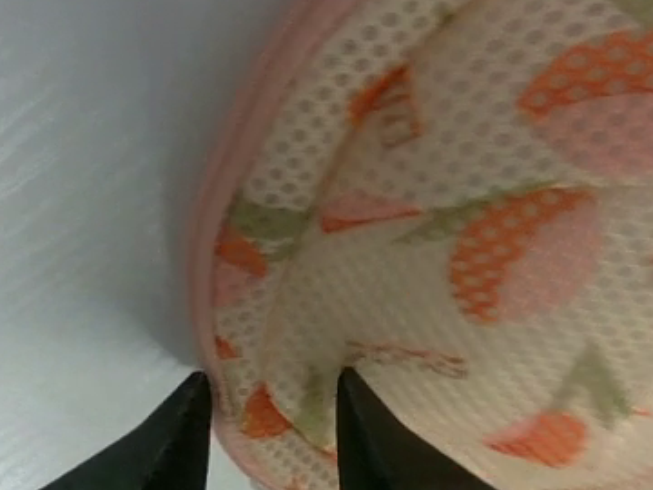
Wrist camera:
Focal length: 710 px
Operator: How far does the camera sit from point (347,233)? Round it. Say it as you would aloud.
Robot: Twelve centimetres.
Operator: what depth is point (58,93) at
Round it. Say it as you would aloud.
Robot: Eleven centimetres.
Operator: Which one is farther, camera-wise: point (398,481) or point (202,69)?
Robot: Point (202,69).
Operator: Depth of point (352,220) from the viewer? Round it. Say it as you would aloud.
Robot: Twelve centimetres.
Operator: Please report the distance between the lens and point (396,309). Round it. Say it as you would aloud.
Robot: Thirteen centimetres.
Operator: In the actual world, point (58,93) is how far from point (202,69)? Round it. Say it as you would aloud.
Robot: Two centimetres.
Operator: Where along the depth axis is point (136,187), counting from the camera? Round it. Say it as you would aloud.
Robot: Thirteen centimetres.
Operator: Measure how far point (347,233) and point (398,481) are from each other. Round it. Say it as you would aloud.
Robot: Four centimetres.
